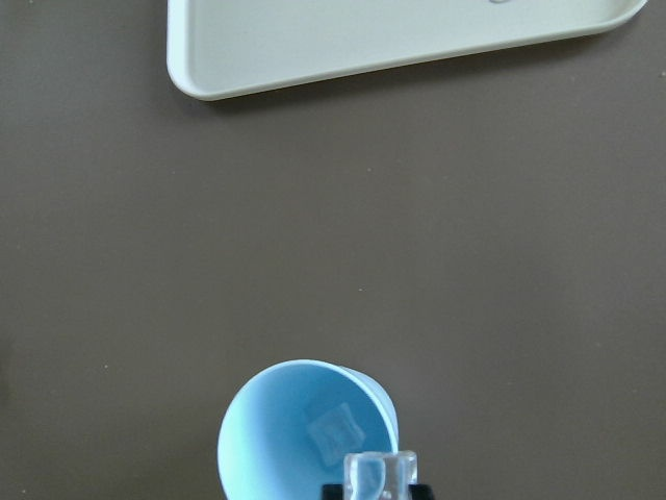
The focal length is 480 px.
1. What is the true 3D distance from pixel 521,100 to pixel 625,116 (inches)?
About 2.2 inches.
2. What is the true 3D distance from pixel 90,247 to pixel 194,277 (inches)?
About 3.4 inches.
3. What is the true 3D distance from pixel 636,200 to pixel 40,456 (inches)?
About 15.8 inches.
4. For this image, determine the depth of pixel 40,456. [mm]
About 320 millimeters.
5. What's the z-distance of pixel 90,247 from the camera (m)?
About 0.340 meters.
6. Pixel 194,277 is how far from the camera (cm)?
About 31.6 centimeters.
